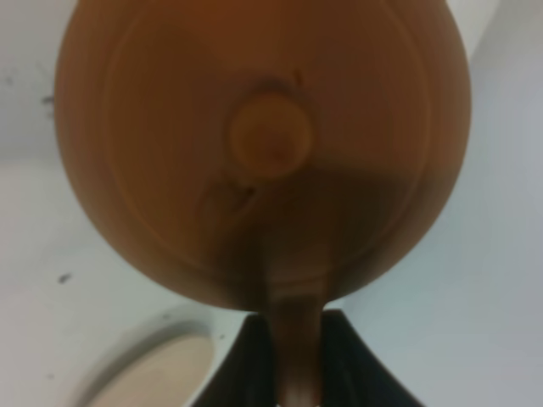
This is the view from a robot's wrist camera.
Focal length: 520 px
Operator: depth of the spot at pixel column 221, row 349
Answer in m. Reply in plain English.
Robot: The distance from the camera to the spot at pixel column 221, row 349 is 0.392 m.
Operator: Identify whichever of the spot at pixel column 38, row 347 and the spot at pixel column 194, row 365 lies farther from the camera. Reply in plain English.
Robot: As for the spot at pixel column 38, row 347 and the spot at pixel column 194, row 365, the farther away is the spot at pixel column 194, row 365.
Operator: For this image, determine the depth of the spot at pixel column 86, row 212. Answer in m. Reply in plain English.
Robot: The spot at pixel column 86, row 212 has a depth from the camera of 0.217 m.
